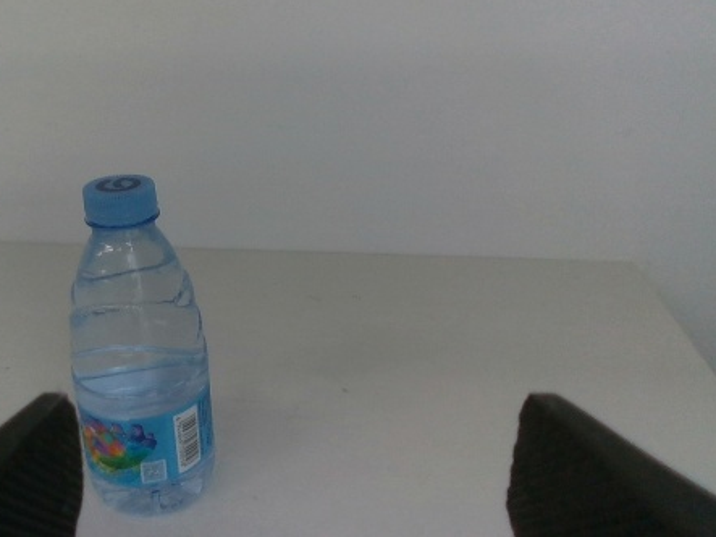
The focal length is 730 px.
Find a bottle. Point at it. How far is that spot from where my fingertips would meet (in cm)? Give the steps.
Where the fingertips would meet: pixel (301, 439), depth ≈ 11.9 cm
Bottle: pixel (136, 319), depth ≈ 32.0 cm
Ahead = object depth - fingertip depth = 32.0 - 11.9 = 20.1 cm
Right of the fingertips ≈ -6.1 cm
Down from the fingertips ≈ 0.1 cm
Total distance = sqrt(ahead^2 + right^2 + down^2) = sqrt(20.1^2 + (-6.1)^2 + 0.1^2) = 21.0 cm
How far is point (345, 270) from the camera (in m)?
0.616
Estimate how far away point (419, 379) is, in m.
0.467
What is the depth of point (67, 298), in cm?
57.9
